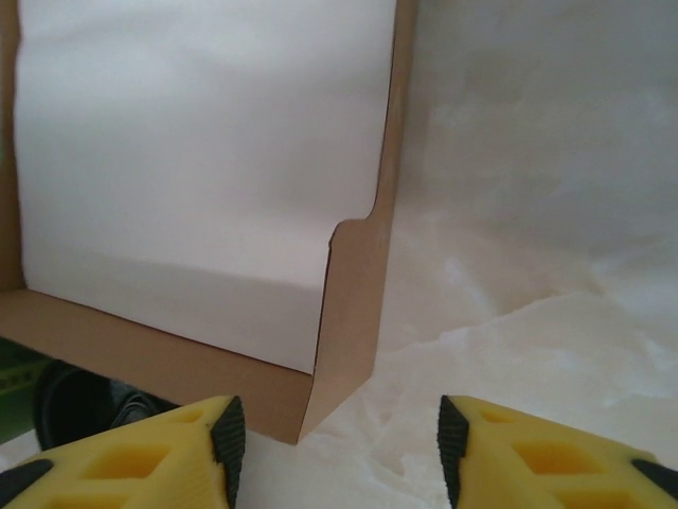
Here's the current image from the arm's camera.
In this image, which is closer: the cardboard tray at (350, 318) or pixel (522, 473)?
Pixel (522, 473)
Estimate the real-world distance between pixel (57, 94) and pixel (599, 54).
23.1cm
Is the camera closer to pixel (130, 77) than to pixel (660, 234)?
No
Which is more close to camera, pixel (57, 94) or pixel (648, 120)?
Pixel (648, 120)
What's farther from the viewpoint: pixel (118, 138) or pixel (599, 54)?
Pixel (118, 138)
